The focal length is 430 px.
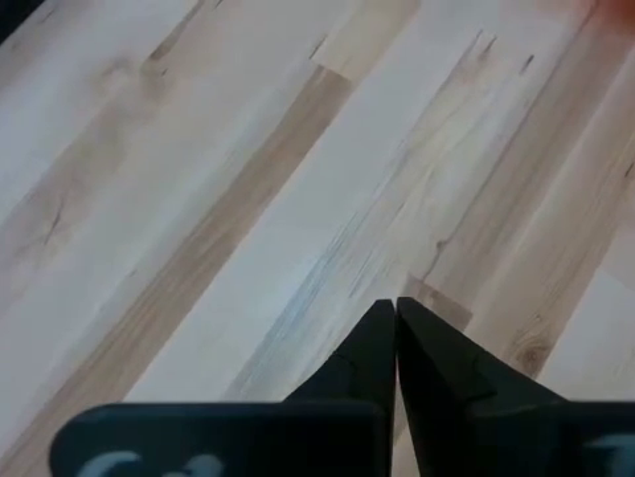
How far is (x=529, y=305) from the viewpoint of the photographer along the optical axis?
222mm

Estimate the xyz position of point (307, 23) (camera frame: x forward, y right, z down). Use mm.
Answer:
(287, -6, -143)

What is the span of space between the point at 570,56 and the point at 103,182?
302 millimetres

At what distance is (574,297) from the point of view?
21.9 cm

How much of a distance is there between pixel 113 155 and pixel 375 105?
0.547 ft

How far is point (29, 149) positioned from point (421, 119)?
0.249m

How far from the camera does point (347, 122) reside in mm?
264

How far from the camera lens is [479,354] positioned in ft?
0.235

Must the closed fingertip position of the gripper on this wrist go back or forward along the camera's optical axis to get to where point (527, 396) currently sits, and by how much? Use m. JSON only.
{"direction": "back", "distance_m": 0.052}

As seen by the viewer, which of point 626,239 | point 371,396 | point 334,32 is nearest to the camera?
point 371,396

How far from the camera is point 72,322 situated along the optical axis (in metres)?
0.252

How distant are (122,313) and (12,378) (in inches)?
2.67

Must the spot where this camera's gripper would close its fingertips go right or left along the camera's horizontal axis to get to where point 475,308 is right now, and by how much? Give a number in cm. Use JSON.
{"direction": "right", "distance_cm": 6.6}

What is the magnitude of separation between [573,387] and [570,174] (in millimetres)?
119

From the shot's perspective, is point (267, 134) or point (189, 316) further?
point (267, 134)

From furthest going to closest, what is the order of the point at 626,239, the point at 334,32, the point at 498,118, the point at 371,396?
the point at 334,32 → the point at 498,118 → the point at 626,239 → the point at 371,396

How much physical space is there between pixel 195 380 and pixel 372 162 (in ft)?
0.518

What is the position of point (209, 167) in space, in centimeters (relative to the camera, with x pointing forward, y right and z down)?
(26.8, -6.5, -4.3)

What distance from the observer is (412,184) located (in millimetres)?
248

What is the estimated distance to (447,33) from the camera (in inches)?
10.72

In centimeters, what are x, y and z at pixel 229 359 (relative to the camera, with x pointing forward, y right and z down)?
(23.5, -4.7, 6.5)

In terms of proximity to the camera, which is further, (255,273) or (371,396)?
(255,273)

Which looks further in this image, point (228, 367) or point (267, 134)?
point (267, 134)

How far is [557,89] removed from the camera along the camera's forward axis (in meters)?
0.253

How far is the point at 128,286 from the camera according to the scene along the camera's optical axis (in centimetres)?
25.4

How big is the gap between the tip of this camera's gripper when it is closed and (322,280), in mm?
133

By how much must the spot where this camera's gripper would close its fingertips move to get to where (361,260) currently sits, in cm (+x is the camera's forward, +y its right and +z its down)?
(13.2, 0.6, -0.8)
